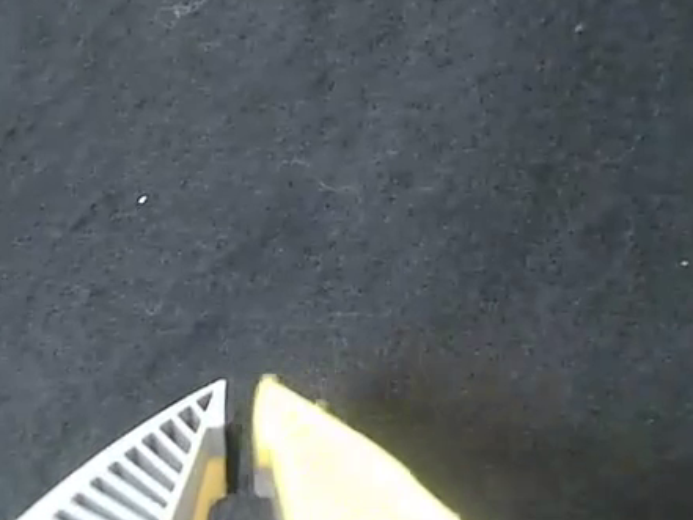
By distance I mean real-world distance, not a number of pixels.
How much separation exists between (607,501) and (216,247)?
0.096 m

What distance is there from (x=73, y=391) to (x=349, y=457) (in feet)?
0.273

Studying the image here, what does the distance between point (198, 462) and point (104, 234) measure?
0.277 feet

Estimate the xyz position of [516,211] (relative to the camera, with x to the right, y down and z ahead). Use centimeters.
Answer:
(3.6, -1.0, 15.7)

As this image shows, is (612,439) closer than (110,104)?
Yes

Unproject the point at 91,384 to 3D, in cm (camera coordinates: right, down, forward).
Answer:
(-5.9, 2.9, 16.0)

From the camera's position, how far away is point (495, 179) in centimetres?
15.9

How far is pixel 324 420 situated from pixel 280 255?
0.174ft

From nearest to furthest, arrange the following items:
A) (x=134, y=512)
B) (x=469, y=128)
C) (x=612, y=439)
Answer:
(x=134, y=512) → (x=612, y=439) → (x=469, y=128)

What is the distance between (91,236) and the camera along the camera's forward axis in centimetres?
17.0

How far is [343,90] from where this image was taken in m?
0.170

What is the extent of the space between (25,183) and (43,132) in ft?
0.046

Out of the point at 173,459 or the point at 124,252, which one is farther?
the point at 124,252

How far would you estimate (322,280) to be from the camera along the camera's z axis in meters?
0.158

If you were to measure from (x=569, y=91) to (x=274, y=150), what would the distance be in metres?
0.066

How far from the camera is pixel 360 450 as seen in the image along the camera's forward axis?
0.358ft

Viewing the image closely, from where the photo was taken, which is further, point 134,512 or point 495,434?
point 495,434

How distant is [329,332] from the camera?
15.5 centimetres

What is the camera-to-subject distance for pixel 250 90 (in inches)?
6.83

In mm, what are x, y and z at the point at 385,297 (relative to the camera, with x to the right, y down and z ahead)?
(8, 8, 156)

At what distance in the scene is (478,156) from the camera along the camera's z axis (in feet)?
0.528

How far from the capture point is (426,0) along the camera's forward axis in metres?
0.173

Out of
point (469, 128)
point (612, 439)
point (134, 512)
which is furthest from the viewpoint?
point (469, 128)
